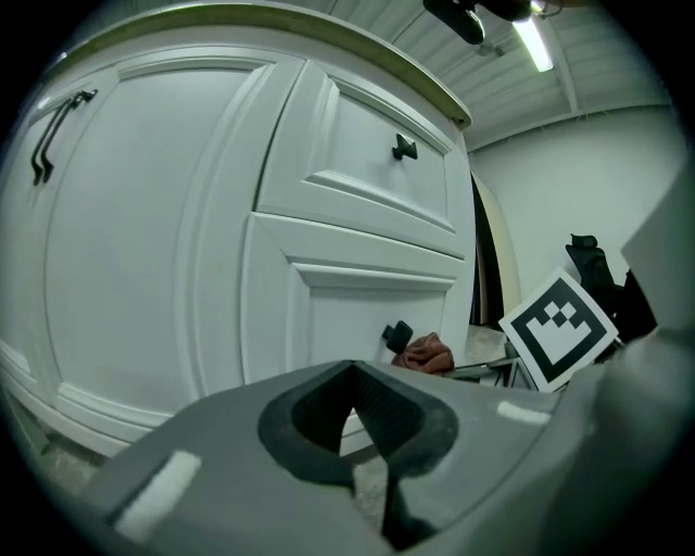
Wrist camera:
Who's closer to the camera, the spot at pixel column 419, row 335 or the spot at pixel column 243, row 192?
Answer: the spot at pixel column 243, row 192
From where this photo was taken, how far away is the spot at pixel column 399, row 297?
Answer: 17.2 centimetres
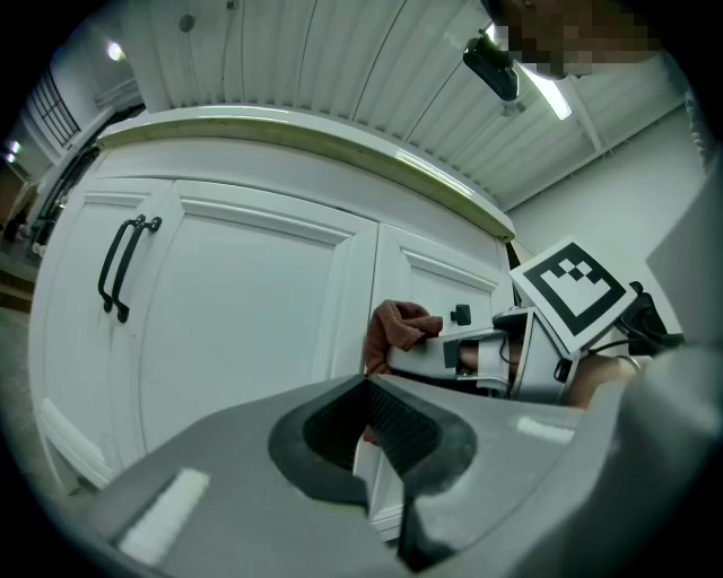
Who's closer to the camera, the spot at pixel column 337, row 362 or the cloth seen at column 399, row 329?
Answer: the cloth seen at column 399, row 329
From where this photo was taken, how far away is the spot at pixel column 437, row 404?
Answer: 6.4 centimetres
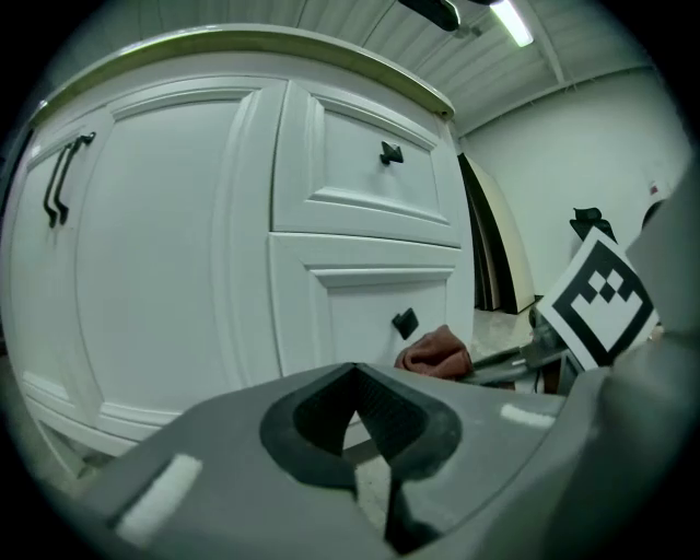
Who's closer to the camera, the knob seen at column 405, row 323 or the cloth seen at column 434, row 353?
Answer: the cloth
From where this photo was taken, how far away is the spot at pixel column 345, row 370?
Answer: 9.6 centimetres
